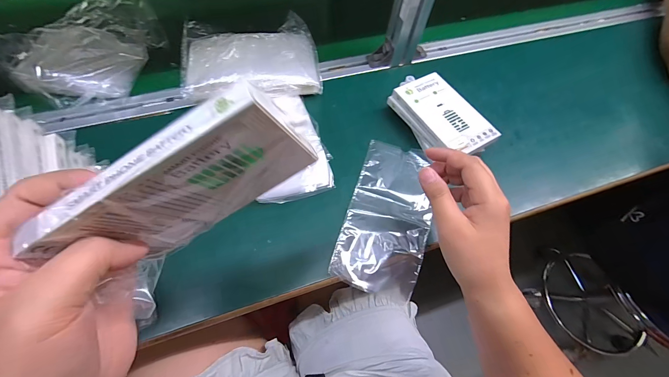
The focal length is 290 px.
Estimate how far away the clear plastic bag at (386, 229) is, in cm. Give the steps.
Edge pixels: (411, 149), (367, 292)
Physical size ~ 18.8 cm
Size in the image = sqrt((411 - 367)**2 + (292 - 149)**2) = 150 px
Distance = focal length * physical size / size in the image = 290 * 18.8 / 150 = 36.3 cm
